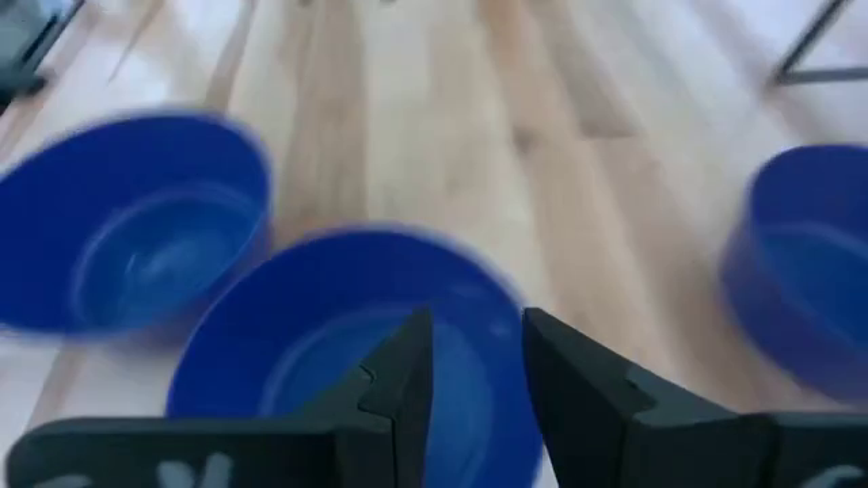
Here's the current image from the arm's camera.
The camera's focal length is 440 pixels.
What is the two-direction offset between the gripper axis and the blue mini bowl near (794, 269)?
160 millimetres right; 28 millimetres down
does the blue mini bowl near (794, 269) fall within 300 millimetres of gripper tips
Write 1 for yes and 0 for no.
1
